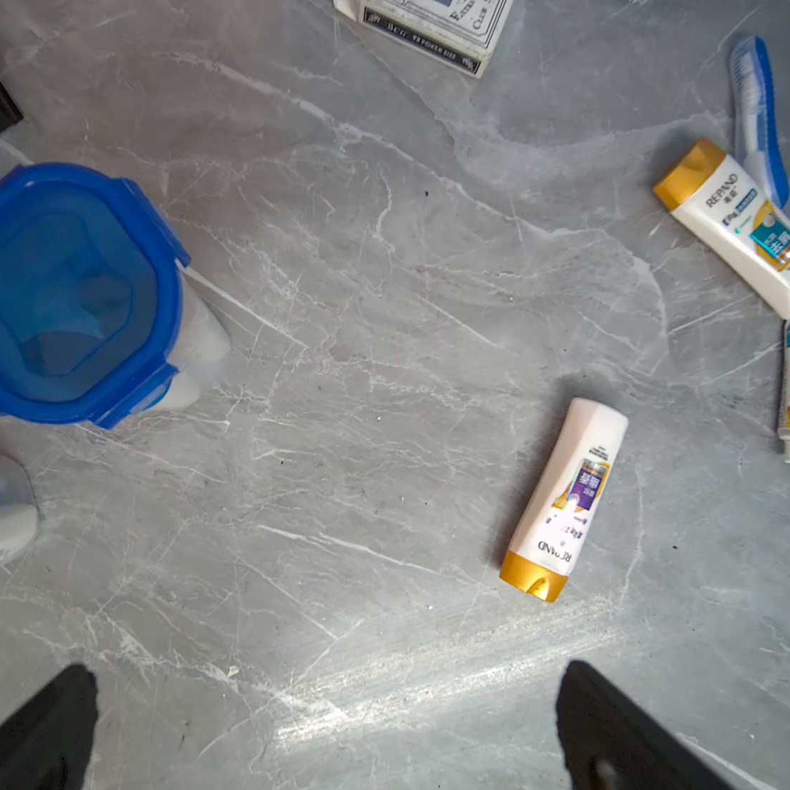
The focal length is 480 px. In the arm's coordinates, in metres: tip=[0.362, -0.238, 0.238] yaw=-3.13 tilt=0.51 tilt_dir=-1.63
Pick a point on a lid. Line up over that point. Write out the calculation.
Lid: pixel (57, 288)
Where the gripper would land: (316, 513)
Error right in the picture ≈ -0.093 m
Error up in the picture ≈ 0.096 m
Picture right, in the arm's axes = (cos(yaw), sin(yaw)) = (cos(-3.13), sin(-3.13)) = (-1.000, -0.012)
Picture up, in the arm's axes = (-sin(yaw), cos(yaw)) = (0.012, -1.000)
Move = error right × picture right + error up × picture up = -0.093 × (-1.000, -0.012) + 0.096 × (0.012, -1.000) = (0.094, -0.095) m
Target = tip + move = (0.362, -0.238) + (0.094, -0.095) = (0.456, -0.333) m
Length of the move = √(0.094² + (-0.095)²) = 0.134 m
Lined up to begin with (within 0.02 m)? 0.134 ≥ 0.02, so no
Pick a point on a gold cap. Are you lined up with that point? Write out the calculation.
Gold cap: pixel (706, 155)
Where the gripper would land: (316, 513)
Error right in the picture ≈ 0.243 m
Error up in the picture ≈ 0.209 m
Picture right, in the arm's axes = (cos(yaw), sin(yaw)) = (cos(-3.13), sin(-3.13)) = (-1.000, -0.012)
Picture up, in the arm's axes = (-sin(yaw), cos(yaw)) = (0.012, -1.000)
Move = error right × picture right + error up × picture up = 0.243 × (-1.000, -0.012) + 0.209 × (0.012, -1.000) = (-0.240, -0.212) m
Target = tip + move = (0.362, -0.238) + (-0.240, -0.212) = (0.122, -0.450) m
Length of the move = √((-0.240)² + (-0.212)²) = 0.320 m
Lined up (within 0.02 m)? 0.320 ≥ 0.02, so no
